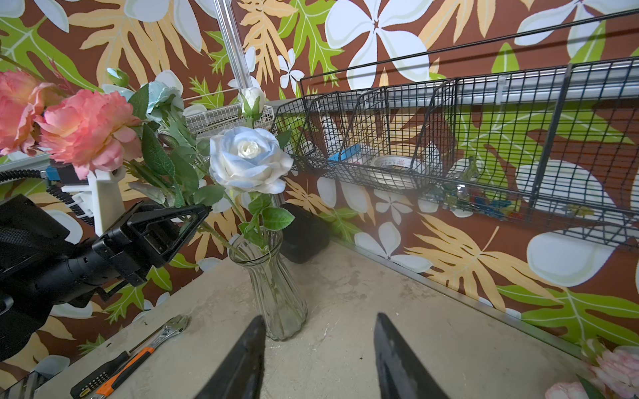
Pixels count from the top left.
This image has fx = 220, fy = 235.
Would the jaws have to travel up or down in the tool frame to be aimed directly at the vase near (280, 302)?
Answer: down
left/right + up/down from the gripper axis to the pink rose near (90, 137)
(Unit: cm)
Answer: left 22.9 centimeters, up 3.9 centimeters
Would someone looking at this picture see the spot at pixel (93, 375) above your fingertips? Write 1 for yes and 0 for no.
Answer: 0
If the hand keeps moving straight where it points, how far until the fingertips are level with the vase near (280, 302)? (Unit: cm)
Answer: around 23.6 centimeters
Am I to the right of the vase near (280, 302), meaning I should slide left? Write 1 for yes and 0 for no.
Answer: 1
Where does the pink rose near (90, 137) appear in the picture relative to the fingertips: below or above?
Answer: above
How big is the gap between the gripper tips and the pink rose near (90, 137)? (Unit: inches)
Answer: around 11.1 inches
